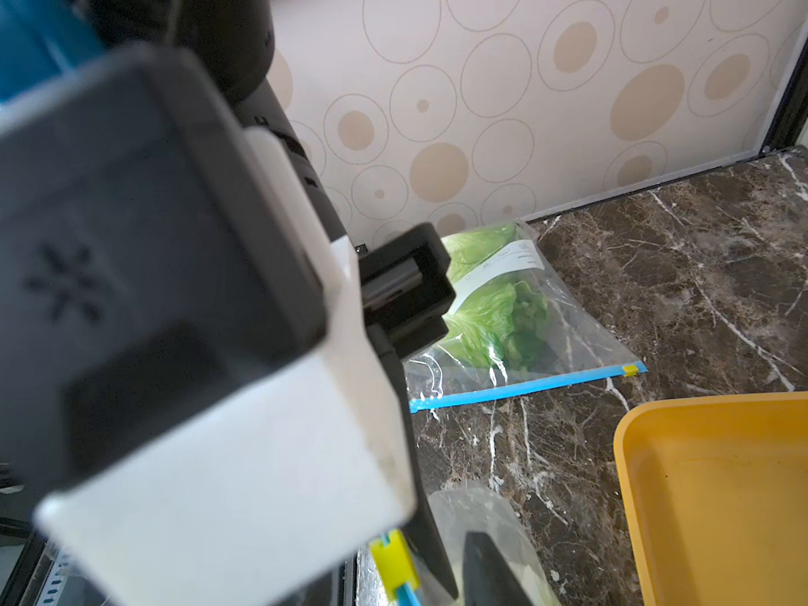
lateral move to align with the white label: 148 mm to the right
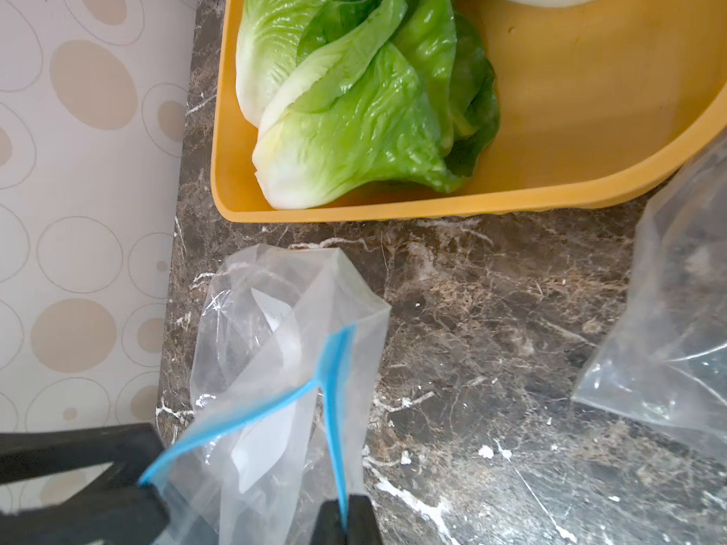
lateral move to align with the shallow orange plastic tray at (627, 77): 148 mm to the right
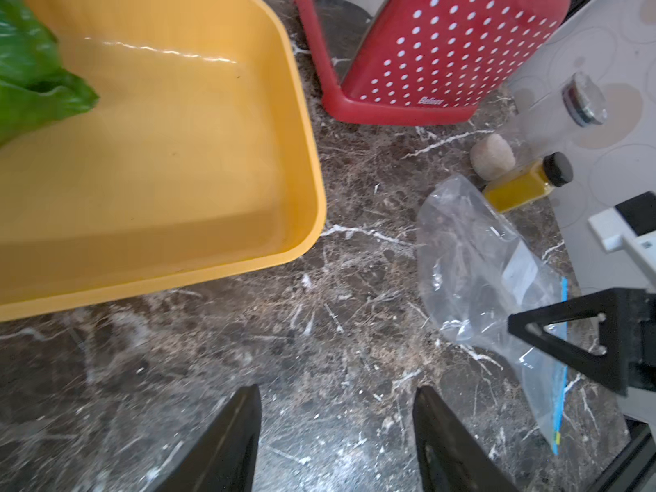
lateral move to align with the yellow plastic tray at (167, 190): 151 mm to the left
